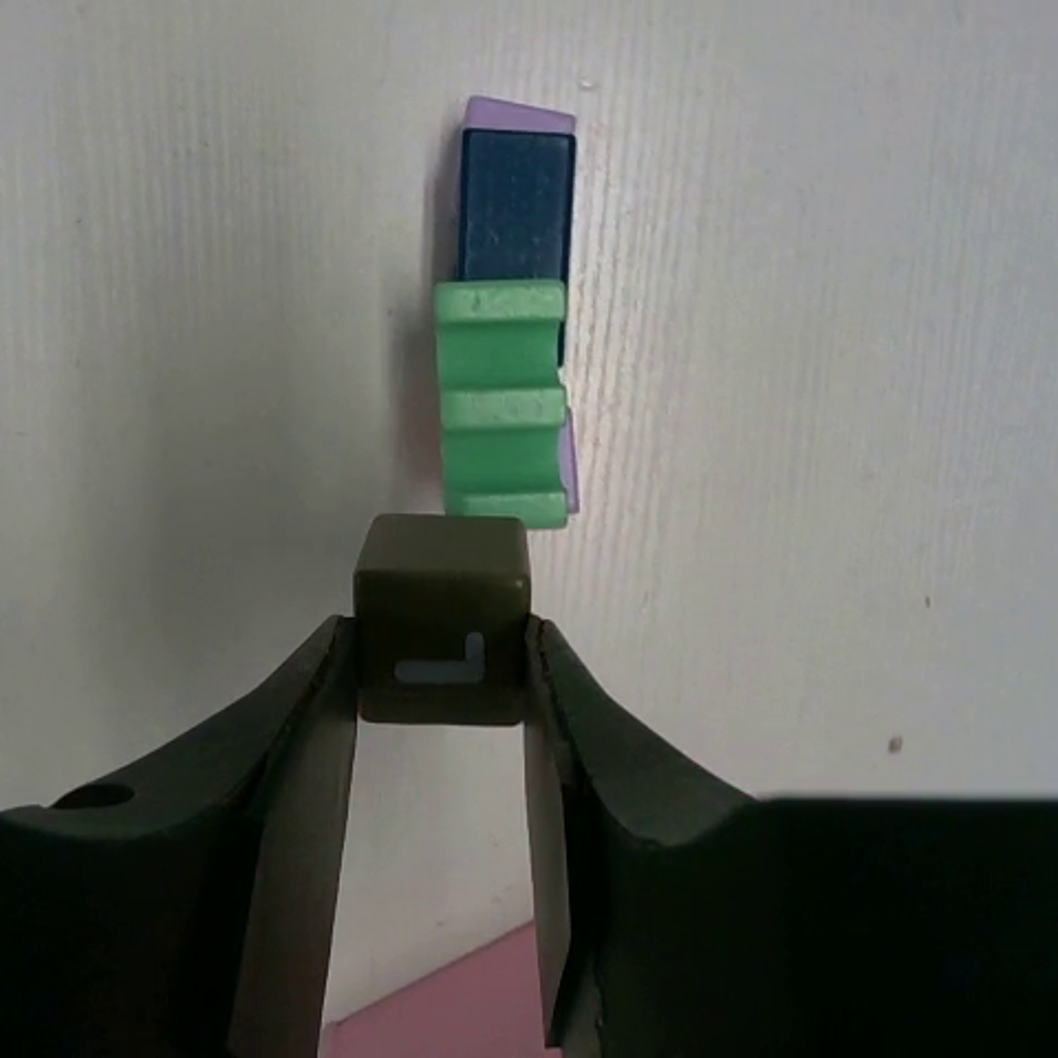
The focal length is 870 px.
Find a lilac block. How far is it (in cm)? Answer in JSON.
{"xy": [488, 111], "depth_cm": 23.0}
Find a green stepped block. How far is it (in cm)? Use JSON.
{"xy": [497, 325], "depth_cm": 20.4}
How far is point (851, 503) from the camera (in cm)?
29.4
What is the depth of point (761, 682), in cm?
30.7
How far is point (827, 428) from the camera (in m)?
0.29
